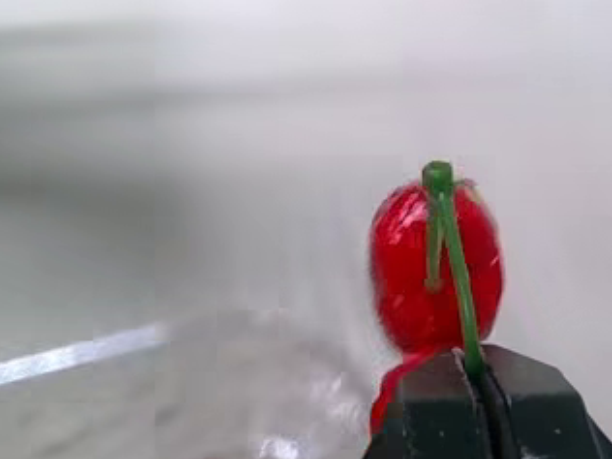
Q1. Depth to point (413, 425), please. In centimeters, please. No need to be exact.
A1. 7 cm

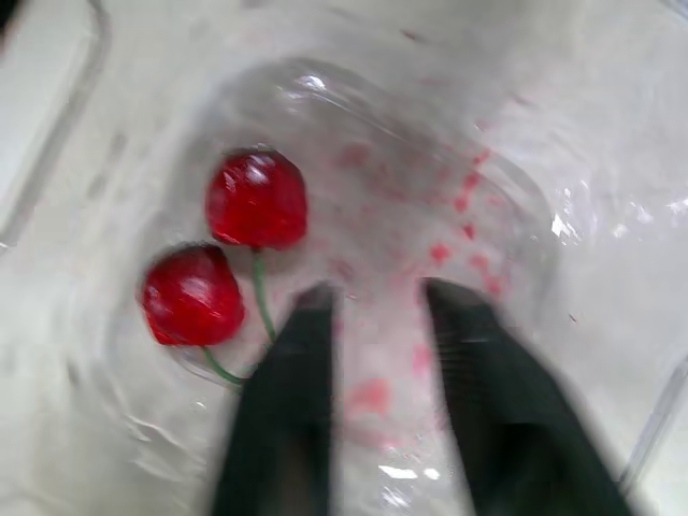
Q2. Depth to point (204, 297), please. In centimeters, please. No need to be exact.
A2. 11 cm

